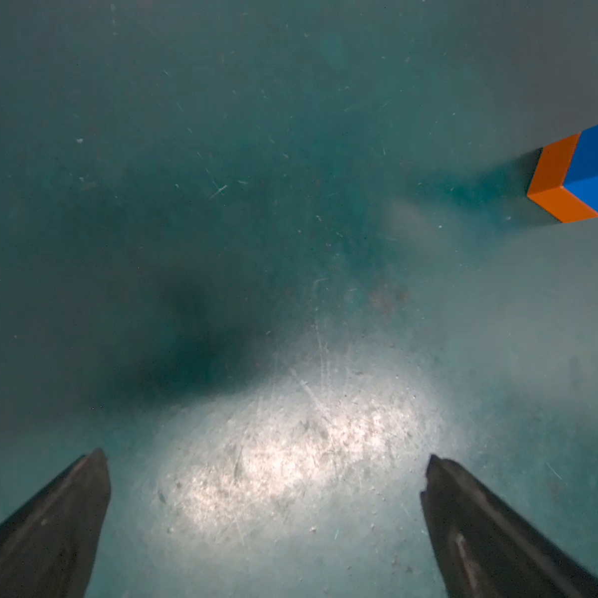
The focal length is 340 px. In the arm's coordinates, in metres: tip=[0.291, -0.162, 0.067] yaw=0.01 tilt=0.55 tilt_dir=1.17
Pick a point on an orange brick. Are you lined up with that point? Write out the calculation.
Orange brick: pixel (549, 194)
Going straight down, the gripper lands at: (239, 415)
Offset right in the picture ≈ 0.165 m
Offset up in the picture ≈ 0.100 m
Picture right, in the arm's axes = (cos(yaw), sin(yaw)) = (cos(0.01), sin(0.01)) = (1.000, 0.010)
Picture up, in the arm's axes = (-sin(yaw), cos(yaw)) = (-0.010, 1.000)
Move = offset right × picture right + offset up × picture up = 0.165 × (1.000, 0.010) + 0.100 × (-0.010, 1.000) = (0.164, 0.102) m
New position = tip + move = (0.291, -0.162) + (0.164, 0.102) = (0.455, -0.060) m
Length of the move = √(0.164² + 0.102²) = 0.193 m
Lined up (within 0.02 m)? 0.193 ≥ 0.02, so no
